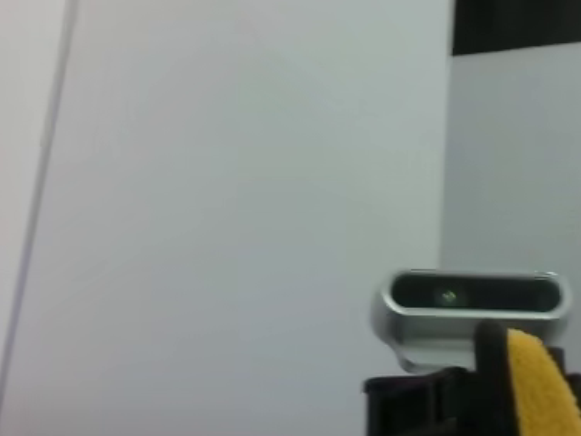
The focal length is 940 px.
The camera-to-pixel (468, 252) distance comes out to one hundred forty centimetres.
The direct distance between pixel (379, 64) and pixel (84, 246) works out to thirty-five centimetres.
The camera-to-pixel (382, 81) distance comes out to ninety-six centimetres.
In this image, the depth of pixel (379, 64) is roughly ninety-seven centimetres.
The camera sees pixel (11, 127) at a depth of ninety-one centimetres.
